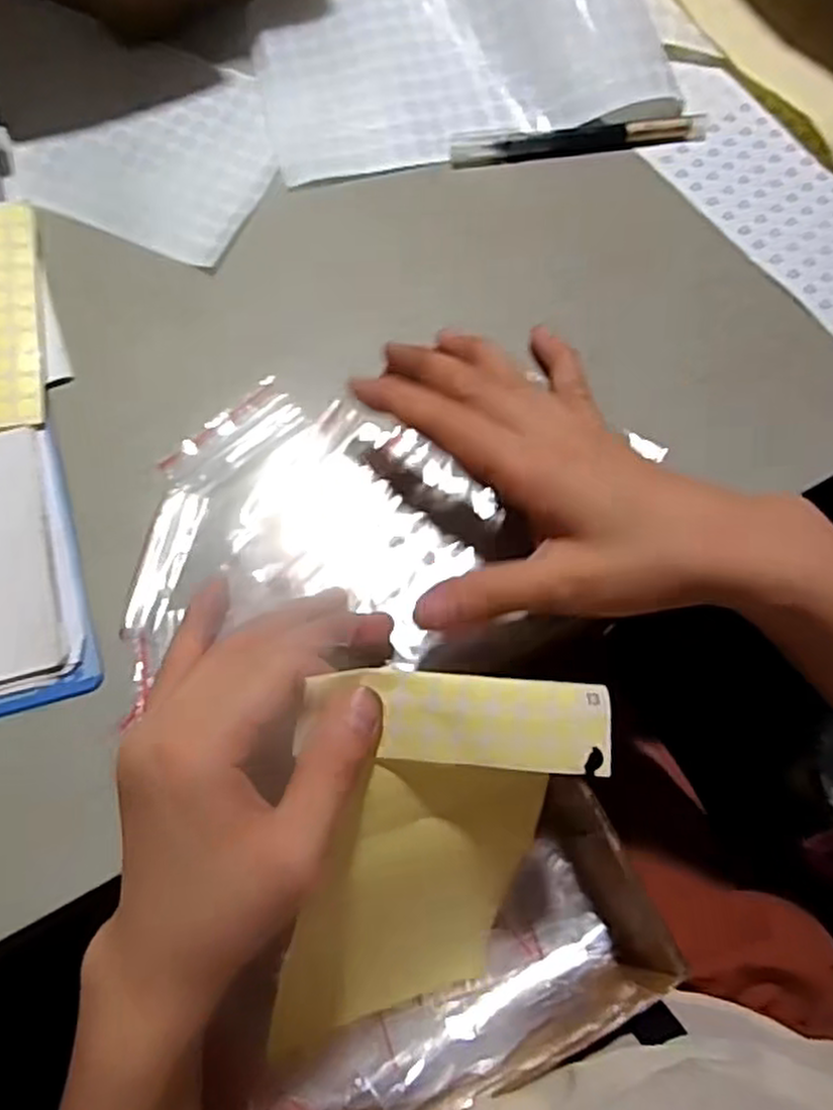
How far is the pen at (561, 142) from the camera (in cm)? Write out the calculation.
Edge pixels: (450, 156), (705, 126)
True size parallel to the image plane ~ 13.9 cm
Size in pixels = sqrt((705 - 450)**2 + (156 - 126)**2) = 257 px
Focal length ~ 770 px
Distance = focal length * true size / size in pixels = 770 * 13.9 / 257 = 41.6 cm
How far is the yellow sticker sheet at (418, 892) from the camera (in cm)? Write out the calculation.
Edge pixels: (313, 678), (310, 1052)
True size parallel to the image plane ~ 17.1 cm
Size in pixels = sqrt((313 - 310)**2 + (1052 - 678)**2) = 374 px
Distance = focal length * true size / size in pixels = 770 * 17.1 / 374 = 35.2 cm
